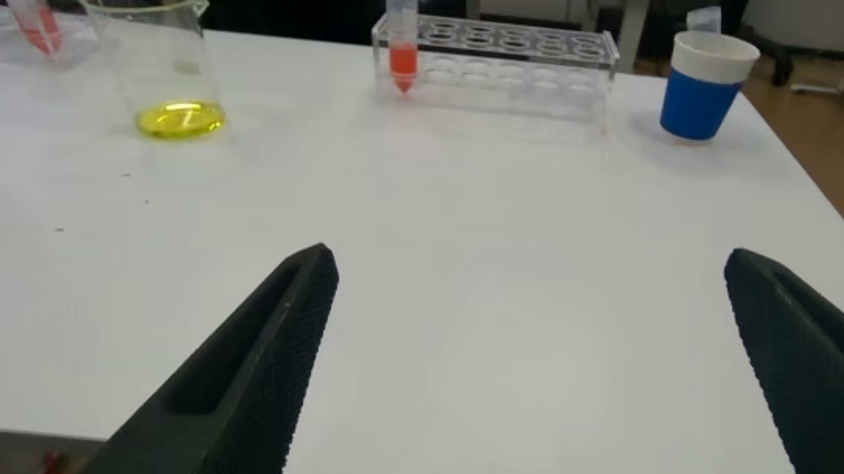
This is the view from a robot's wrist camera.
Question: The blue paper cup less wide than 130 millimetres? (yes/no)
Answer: Yes

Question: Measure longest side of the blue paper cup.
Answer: I'd put the blue paper cup at 101 millimetres.

